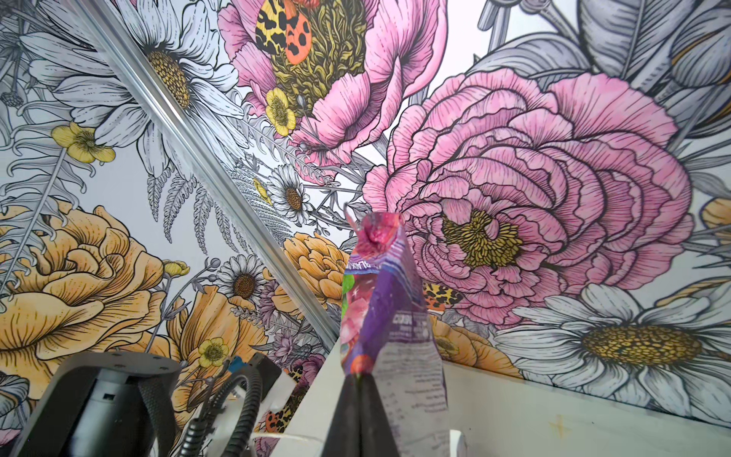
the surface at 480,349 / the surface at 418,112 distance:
41 cm.
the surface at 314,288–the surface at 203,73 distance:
46 cm.
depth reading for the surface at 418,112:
28 cm.
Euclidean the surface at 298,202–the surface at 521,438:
52 cm.
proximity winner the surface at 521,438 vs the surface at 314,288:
The surface at 521,438.
